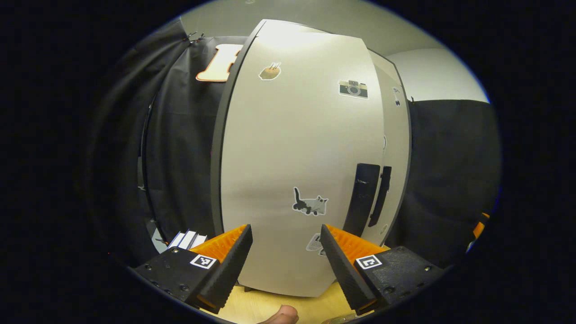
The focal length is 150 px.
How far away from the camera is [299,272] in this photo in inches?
10.41

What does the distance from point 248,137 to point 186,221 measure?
645 mm

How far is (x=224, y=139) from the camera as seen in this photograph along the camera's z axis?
0.216 meters

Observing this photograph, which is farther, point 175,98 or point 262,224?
point 175,98

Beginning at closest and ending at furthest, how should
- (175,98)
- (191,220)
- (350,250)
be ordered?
(350,250), (175,98), (191,220)

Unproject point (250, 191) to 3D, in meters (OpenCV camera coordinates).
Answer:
(-0.060, 0.052, 0.230)

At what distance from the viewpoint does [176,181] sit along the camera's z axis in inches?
19.55

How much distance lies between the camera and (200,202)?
552 mm

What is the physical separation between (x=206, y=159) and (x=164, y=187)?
9.87 inches

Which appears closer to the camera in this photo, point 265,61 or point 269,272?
point 265,61

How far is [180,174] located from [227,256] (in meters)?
0.597

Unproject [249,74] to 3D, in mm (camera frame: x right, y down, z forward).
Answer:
(-68, -188, 210)

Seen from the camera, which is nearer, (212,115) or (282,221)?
(282,221)

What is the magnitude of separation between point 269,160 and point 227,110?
123 millimetres

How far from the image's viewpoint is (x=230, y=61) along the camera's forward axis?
46.6 cm

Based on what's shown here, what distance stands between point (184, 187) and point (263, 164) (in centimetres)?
52.1

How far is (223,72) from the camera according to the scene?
0.470 metres

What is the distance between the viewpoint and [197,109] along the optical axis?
485 mm

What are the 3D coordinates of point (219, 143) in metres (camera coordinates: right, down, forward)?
(-0.110, -0.038, 0.215)

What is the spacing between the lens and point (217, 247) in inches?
3.51

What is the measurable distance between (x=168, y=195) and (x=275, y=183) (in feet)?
1.878

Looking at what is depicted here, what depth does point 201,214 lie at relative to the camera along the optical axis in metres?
0.558

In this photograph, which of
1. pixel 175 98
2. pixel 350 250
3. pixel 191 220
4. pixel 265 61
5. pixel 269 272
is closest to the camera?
pixel 350 250
